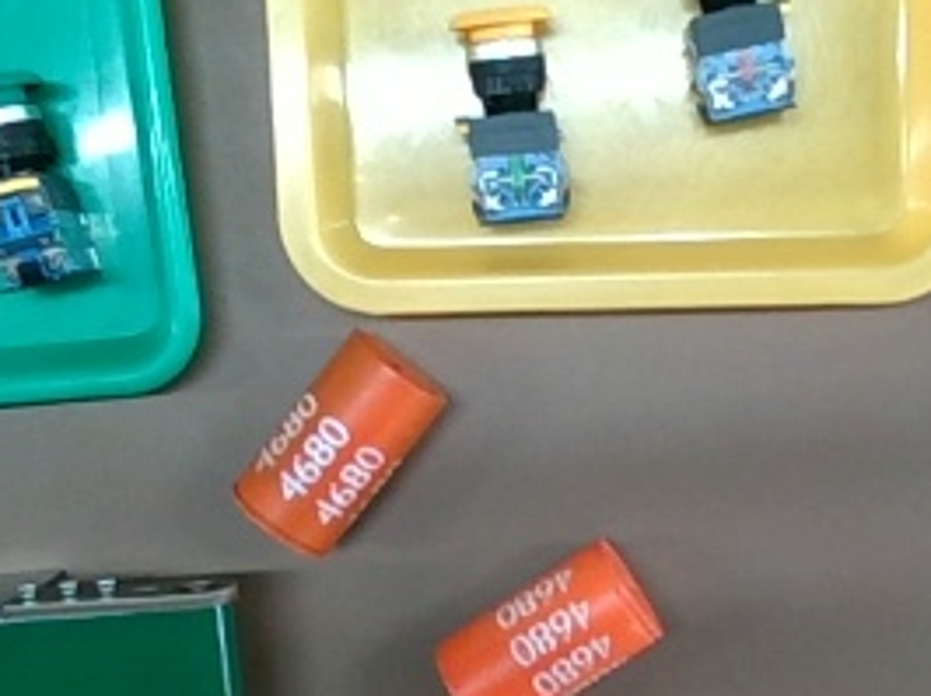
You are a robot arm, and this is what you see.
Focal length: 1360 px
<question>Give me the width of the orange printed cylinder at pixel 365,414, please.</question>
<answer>~4.4 cm</answer>
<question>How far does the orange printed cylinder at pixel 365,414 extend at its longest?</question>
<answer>~8.5 cm</answer>
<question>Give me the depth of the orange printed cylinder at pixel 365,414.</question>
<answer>~51.2 cm</answer>
